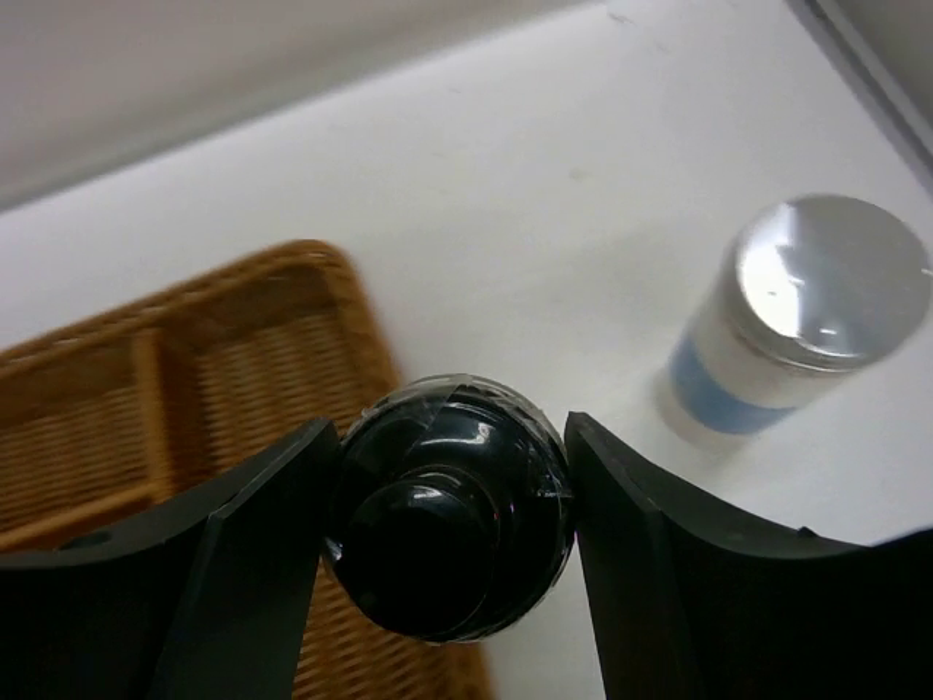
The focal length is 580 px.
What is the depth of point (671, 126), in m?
0.38
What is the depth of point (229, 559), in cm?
8.3
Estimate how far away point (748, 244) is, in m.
0.18
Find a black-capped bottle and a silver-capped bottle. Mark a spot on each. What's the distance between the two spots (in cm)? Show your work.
Black-capped bottle: at (445, 518), depth ≈ 9.9 cm
Silver-capped bottle: at (795, 314), depth ≈ 17.3 cm
Gap across the image ≈ 11.1 cm
Depth gap = 17.3 − 9.9 = 7.4 cm
Straight-line distance = √(gap across the image² + depth gap²) = √(11.1² + 7.4²) = 13.3 cm
